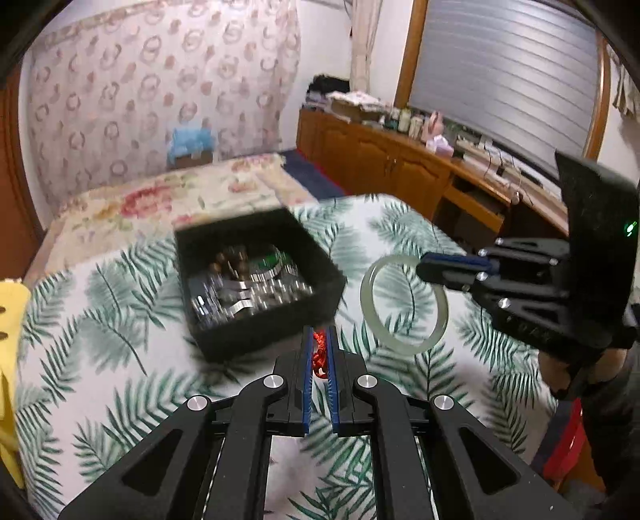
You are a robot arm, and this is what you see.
Depth-wise, of the point at <445, 169> and the point at <327, 483>, the nearer is the point at <327, 483>.
A straight line from the point at <393, 68> to the point at <410, 181> would be 1.121 m long.
Seen from the camera, the point at <321, 199> lies at a depth of 1.029 m.
When the point at <410, 181> and the point at <147, 182> are compared by camera distance, the farther is the point at <410, 181>.
The 3D distance between the point at <321, 199> and the point at <327, 483> comes to 1.013 m.
